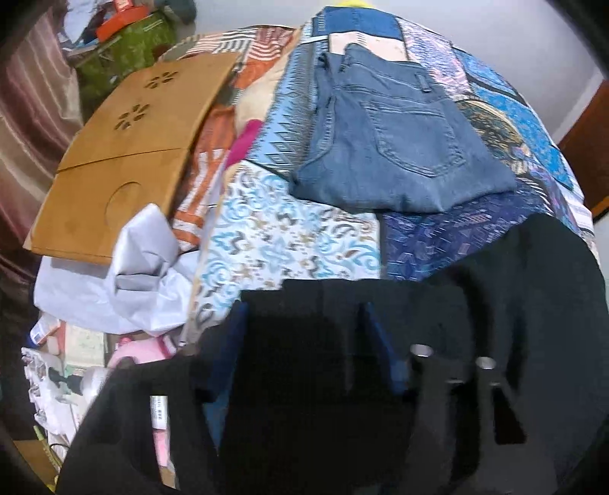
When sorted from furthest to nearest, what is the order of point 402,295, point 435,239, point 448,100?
point 448,100
point 435,239
point 402,295

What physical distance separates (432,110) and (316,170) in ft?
0.739

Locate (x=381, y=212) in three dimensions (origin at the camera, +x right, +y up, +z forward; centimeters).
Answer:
(6.5, 2.9, 19.3)

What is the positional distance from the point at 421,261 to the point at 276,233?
111 millimetres

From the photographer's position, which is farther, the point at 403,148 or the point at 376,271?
the point at 403,148

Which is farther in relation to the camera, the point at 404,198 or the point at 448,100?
the point at 448,100

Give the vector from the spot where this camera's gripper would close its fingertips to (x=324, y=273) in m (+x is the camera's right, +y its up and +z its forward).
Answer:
(0.013, 0.017, 0.025)

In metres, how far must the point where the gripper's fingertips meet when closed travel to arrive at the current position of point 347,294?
0.025

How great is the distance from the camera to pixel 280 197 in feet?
0.553

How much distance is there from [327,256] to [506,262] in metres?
0.128

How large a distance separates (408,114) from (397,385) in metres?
0.308

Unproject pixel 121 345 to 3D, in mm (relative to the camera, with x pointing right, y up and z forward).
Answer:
(-270, -145, 240)

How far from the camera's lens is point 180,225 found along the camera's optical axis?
26.1 cm

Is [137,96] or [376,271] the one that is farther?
[137,96]

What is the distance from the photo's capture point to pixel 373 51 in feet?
1.026

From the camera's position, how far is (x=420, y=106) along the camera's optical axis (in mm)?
258

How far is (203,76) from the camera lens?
1.094ft

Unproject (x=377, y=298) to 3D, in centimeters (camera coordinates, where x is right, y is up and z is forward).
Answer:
(4.2, -3.0, 12.7)

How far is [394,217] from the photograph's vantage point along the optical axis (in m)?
0.192

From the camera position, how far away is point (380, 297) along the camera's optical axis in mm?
127

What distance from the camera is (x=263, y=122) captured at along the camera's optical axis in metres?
0.220

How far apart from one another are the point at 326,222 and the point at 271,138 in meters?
0.106

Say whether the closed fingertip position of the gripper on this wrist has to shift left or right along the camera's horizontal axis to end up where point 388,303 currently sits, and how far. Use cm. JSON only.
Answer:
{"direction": "right", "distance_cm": 4.8}

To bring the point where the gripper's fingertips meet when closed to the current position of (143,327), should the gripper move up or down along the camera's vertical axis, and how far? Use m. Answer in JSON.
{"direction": "down", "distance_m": 0.048}

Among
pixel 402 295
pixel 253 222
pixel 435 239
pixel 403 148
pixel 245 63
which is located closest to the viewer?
pixel 402 295

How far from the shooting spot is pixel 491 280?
4.29 inches

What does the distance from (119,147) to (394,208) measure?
392mm
